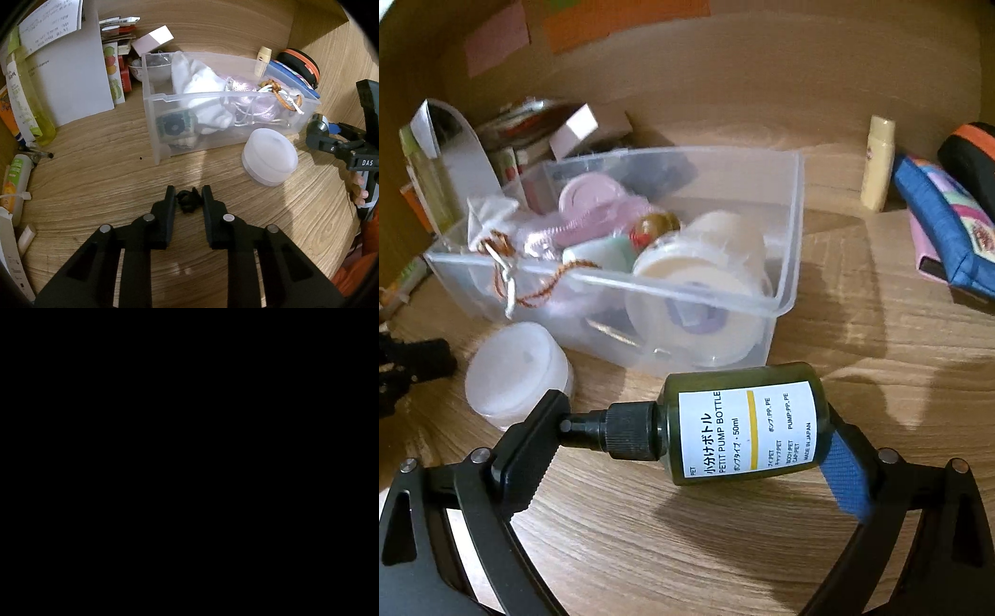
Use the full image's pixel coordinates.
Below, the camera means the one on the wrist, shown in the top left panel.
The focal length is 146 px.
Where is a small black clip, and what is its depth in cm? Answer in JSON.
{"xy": [189, 201], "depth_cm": 11.5}
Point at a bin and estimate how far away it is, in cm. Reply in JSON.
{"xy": [151, 123], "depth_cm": 10.7}
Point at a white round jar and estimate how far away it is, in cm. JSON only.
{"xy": [270, 159], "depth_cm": 12.6}
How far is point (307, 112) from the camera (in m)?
0.162
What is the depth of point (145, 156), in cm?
15.6
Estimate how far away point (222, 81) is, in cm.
12.9
